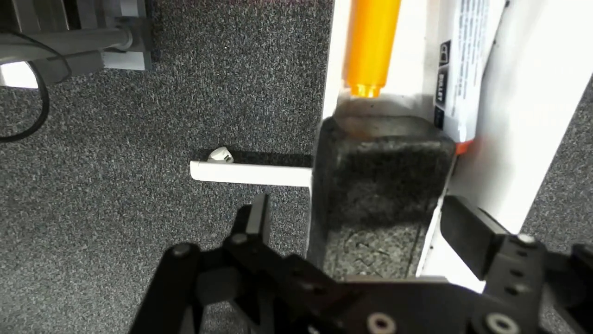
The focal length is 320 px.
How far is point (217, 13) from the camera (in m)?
0.836
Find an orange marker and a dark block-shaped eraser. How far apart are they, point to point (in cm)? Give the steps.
Orange marker: pixel (373, 41), depth ≈ 12.4 cm
Dark block-shaped eraser: pixel (384, 185), depth ≈ 12.9 cm
Offset in the image plane ≈ 5.7 cm
Depth offset = 12.9 - 12.4 = 0.5 cm
Distance = √(offset in the image plane² + depth offset²) = √(5.7² + 0.5²) = 5.7 cm
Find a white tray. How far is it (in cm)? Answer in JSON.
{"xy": [519, 153], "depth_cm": 13.5}
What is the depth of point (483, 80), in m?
0.130
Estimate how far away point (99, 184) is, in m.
1.061
